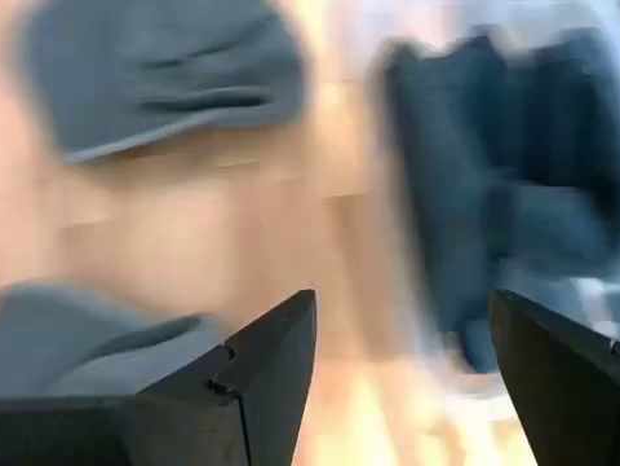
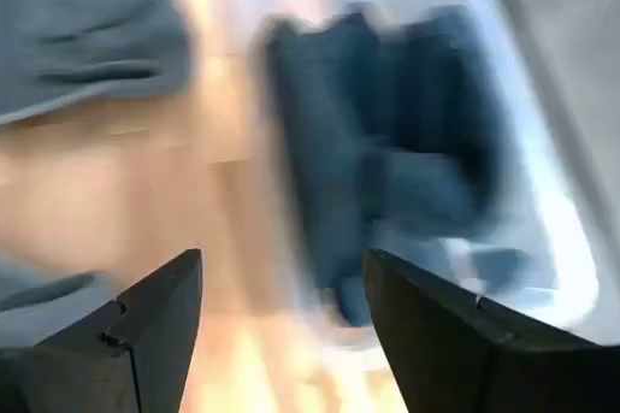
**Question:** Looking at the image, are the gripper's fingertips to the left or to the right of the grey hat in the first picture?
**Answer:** right

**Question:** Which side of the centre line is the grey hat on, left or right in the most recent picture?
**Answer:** left

